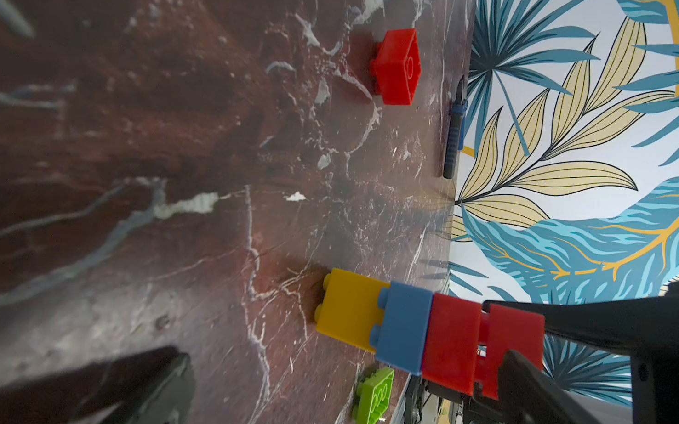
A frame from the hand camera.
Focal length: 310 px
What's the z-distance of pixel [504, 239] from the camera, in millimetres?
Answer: 736 mm.
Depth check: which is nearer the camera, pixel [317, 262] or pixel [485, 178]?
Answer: Pixel [317, 262].
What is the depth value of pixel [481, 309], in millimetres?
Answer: 127 mm.
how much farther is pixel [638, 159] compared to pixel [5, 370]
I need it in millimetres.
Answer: 523 mm.
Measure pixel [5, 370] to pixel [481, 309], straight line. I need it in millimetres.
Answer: 138 mm.
